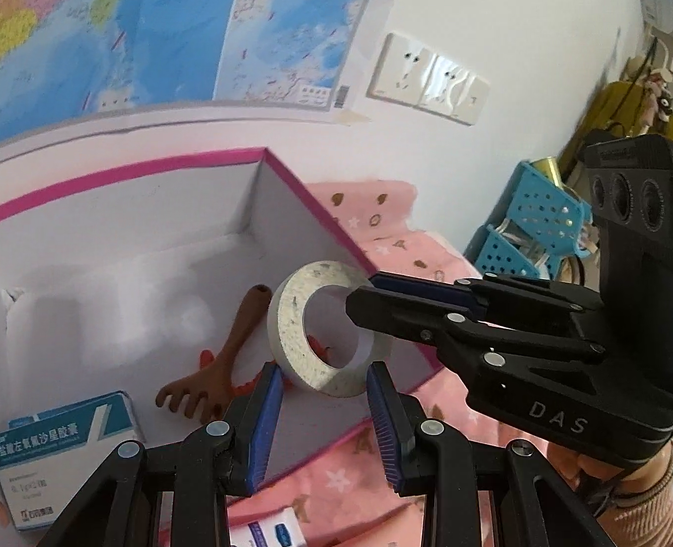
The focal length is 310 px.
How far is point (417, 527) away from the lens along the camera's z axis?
0.17 metres

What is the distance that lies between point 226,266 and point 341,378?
20.6 cm

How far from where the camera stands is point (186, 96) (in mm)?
208

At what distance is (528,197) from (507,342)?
759mm

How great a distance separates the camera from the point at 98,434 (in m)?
0.12

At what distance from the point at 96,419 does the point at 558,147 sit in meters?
1.17

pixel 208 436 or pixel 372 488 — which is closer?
pixel 208 436

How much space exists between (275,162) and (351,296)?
6.74 inches

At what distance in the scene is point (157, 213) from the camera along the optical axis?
0.783 ft

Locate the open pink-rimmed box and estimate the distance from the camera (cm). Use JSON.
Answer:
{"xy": [116, 171], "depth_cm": 18.4}

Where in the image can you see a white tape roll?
(320, 335)

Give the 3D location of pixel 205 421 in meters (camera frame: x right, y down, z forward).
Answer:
(-0.087, 0.098, 0.173)

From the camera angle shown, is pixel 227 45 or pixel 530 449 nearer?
pixel 530 449

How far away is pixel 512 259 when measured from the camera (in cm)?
73.7

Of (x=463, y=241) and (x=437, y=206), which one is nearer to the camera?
(x=437, y=206)

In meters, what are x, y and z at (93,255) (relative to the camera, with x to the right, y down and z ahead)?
(-0.223, -0.020, 0.216)

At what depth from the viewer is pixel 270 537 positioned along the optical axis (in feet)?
0.45

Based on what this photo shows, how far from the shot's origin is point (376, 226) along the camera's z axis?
0.44 meters

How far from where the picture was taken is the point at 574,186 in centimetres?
83.1
